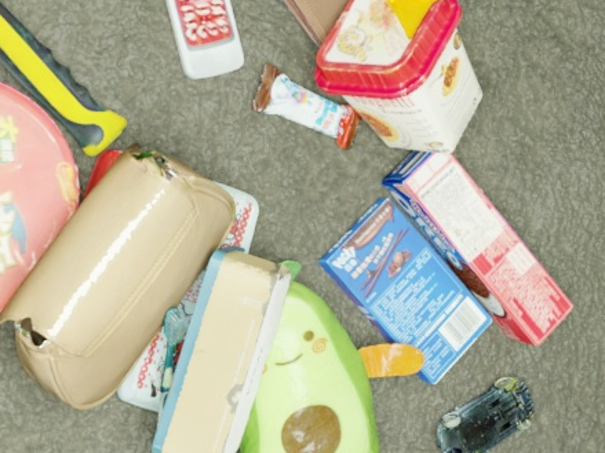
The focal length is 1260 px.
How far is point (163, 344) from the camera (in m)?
1.05
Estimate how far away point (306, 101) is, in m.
1.12
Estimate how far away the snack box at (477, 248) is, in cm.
116.9
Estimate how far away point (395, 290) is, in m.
1.14
